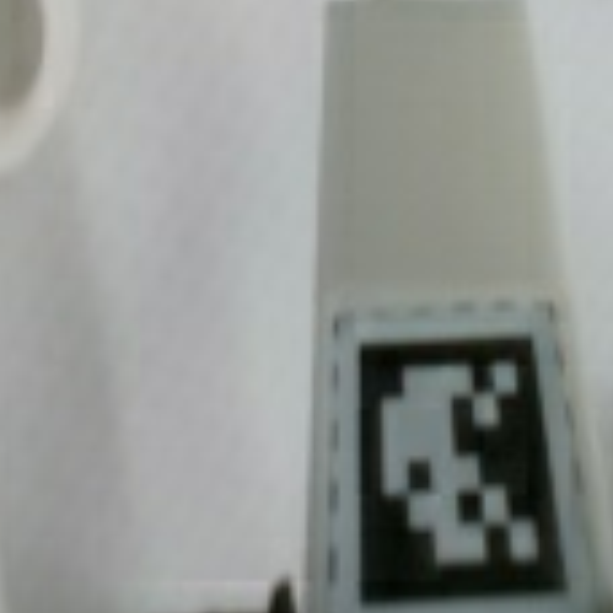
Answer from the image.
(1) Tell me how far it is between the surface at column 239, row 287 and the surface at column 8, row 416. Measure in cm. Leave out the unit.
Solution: 5.5
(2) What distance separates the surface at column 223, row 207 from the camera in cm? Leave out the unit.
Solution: 21.0
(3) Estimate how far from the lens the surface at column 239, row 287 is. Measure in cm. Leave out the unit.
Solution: 21.3
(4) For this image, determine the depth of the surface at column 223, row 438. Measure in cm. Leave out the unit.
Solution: 21.6
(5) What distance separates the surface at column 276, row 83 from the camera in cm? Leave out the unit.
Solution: 21.0
